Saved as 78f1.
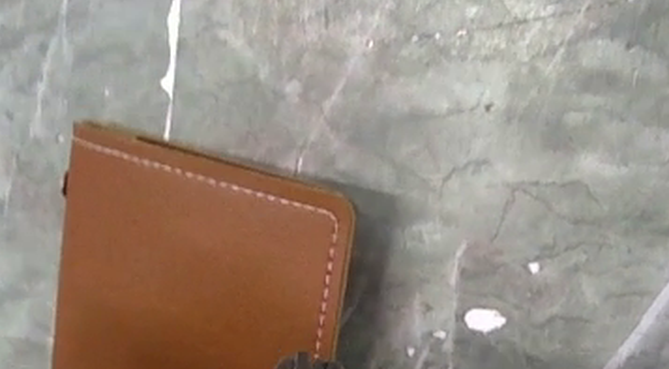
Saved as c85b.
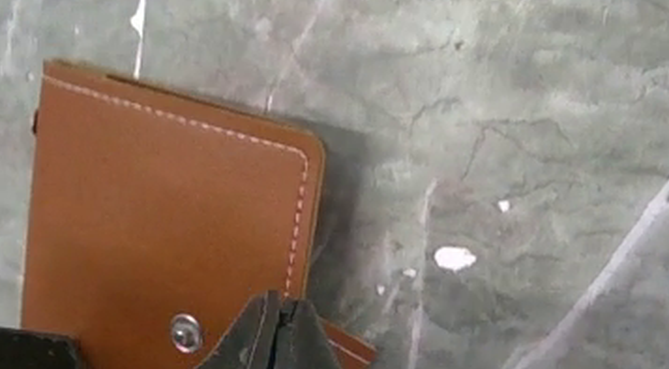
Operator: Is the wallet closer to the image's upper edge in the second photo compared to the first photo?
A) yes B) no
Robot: A
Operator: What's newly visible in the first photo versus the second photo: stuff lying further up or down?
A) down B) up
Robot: B
